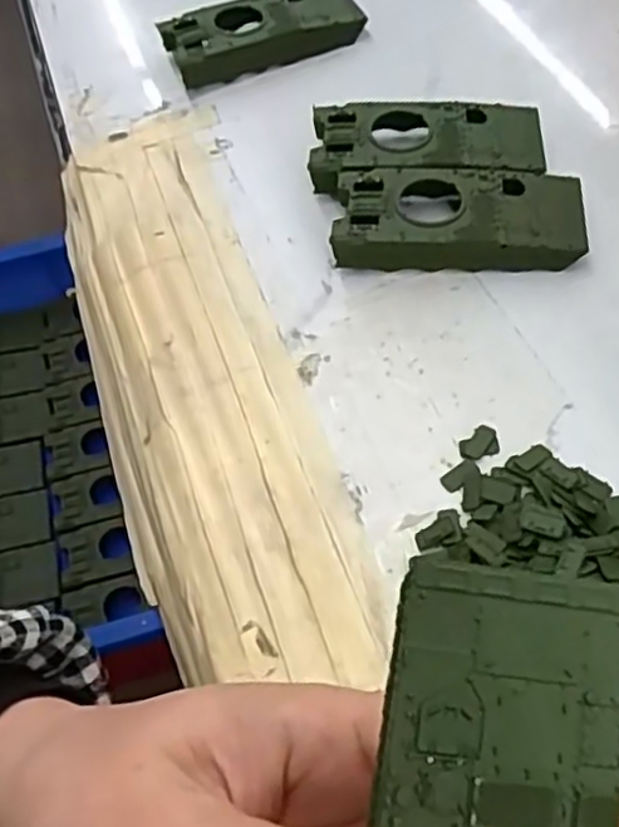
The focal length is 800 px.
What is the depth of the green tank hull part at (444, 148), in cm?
36.6
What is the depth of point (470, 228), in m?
0.333
